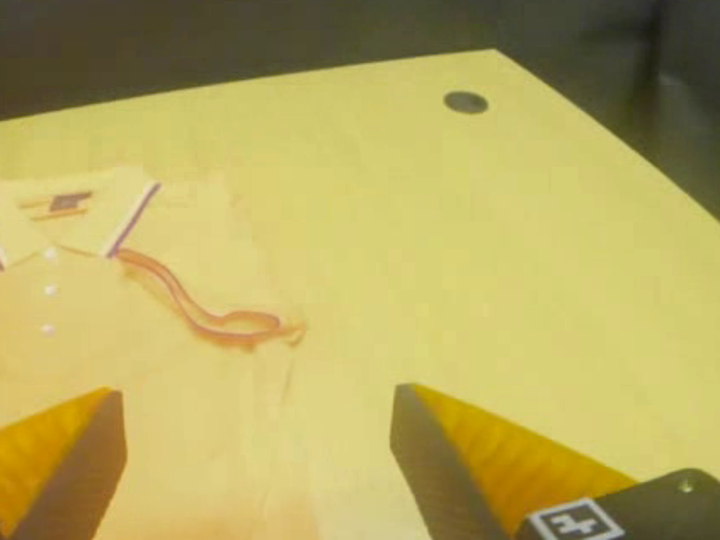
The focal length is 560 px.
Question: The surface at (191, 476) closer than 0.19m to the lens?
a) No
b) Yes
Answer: a) No

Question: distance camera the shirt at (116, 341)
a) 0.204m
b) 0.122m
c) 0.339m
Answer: c) 0.339m

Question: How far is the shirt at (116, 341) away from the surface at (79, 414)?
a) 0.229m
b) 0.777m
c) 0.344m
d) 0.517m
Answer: a) 0.229m

